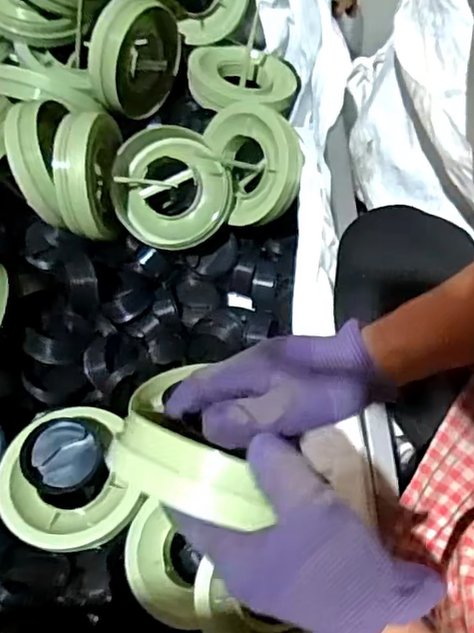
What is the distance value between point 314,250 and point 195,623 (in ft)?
1.236

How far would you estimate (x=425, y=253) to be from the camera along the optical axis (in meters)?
0.469

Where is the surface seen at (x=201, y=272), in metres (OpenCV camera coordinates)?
(-0.038, -0.052, 0.743)

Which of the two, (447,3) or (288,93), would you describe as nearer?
(447,3)

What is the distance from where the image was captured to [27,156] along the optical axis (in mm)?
641

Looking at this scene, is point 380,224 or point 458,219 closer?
point 380,224

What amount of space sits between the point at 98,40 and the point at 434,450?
1.966ft

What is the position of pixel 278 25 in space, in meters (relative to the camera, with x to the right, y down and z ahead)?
(0.064, -0.381, 0.804)

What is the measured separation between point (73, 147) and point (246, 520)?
48.7 centimetres

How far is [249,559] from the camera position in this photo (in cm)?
28.0

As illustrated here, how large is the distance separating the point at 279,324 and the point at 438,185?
245 millimetres

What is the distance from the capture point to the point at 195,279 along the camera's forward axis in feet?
2.471

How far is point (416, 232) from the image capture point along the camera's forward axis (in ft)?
1.583

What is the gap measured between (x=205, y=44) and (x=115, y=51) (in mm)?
130

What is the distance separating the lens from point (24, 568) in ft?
1.845

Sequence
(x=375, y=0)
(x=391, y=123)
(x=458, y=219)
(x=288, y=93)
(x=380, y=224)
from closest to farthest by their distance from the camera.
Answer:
(x=380, y=224) < (x=458, y=219) < (x=391, y=123) < (x=288, y=93) < (x=375, y=0)

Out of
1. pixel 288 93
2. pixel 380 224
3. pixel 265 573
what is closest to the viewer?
pixel 265 573

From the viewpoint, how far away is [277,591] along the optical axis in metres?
0.272

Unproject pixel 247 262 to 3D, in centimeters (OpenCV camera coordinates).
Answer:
(2.0, -6.6, 75.1)

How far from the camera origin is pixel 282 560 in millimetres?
273

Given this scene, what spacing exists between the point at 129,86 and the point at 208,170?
0.146 metres

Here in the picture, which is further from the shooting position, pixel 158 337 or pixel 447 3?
pixel 158 337

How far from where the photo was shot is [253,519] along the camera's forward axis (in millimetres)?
295
